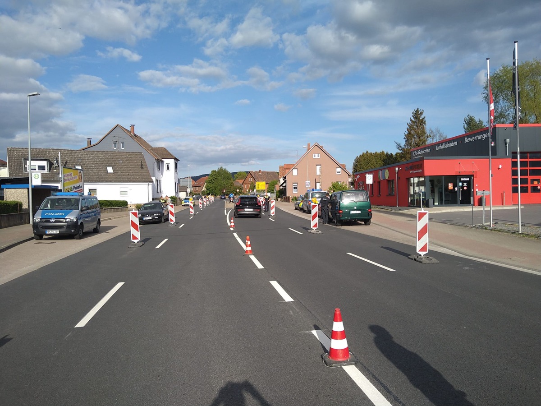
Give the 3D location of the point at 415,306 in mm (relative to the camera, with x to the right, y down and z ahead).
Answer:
(2176, 1542, 6215)

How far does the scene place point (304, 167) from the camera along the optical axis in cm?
7625

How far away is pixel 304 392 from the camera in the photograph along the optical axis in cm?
359

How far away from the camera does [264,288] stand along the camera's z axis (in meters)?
7.57

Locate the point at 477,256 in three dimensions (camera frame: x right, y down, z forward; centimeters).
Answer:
(567, 146, 1136)

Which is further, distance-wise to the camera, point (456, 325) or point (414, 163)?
point (414, 163)

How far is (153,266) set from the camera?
33.9ft

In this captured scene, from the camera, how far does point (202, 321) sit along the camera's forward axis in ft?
18.5

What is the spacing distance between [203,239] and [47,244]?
234 inches

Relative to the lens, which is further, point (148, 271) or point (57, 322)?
point (148, 271)

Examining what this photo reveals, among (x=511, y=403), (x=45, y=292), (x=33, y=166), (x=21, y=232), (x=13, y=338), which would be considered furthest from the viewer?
(x=33, y=166)

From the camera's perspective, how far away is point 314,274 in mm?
8766

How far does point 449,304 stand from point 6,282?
28.8 feet

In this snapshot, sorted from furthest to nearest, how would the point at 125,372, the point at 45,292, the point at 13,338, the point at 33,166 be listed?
the point at 33,166 → the point at 45,292 → the point at 13,338 → the point at 125,372

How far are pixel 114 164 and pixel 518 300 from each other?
5378 centimetres

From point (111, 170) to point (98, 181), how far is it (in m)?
2.42

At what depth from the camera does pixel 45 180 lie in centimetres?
4716

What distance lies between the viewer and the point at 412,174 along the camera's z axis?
109 feet

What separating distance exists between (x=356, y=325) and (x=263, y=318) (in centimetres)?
127

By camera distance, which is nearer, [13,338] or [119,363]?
[119,363]

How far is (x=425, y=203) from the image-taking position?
1247 inches

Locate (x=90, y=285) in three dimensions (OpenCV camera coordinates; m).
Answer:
(-3.56, 1.64, 8.22)

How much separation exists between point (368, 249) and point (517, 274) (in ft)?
15.5
